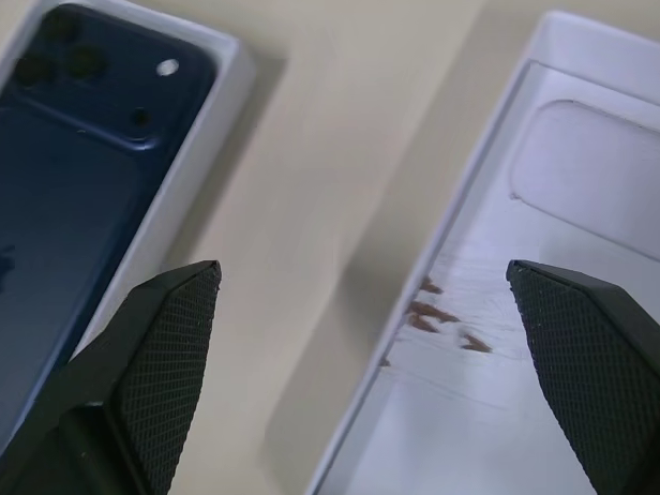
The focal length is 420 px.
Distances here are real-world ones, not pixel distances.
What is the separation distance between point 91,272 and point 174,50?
0.082 meters

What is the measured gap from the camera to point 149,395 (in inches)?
2.48

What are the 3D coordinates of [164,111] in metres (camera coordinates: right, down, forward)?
(-0.057, -0.047, 0.145)

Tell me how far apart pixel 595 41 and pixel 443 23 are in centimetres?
5.2

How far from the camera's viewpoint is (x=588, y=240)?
13.5 centimetres

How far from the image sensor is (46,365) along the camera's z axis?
0.438ft

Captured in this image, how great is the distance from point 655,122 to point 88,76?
0.196m

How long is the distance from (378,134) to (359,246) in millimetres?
42

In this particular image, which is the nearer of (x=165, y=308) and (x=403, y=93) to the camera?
(x=165, y=308)

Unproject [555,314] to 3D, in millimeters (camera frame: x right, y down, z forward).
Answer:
(44, 13, 83)

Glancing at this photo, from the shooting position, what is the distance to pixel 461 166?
146mm

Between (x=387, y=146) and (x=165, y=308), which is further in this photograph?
(x=387, y=146)

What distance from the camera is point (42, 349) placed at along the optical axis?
134 mm

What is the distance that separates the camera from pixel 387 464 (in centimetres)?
13.5

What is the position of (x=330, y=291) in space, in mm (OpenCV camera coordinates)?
(0, 16, 148)

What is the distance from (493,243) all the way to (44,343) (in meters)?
0.150

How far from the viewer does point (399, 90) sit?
0.156 meters

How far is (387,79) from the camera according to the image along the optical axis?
15.7cm

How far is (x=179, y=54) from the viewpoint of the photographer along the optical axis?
0.148m

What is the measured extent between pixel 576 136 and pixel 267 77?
0.113m

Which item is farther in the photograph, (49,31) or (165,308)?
(49,31)
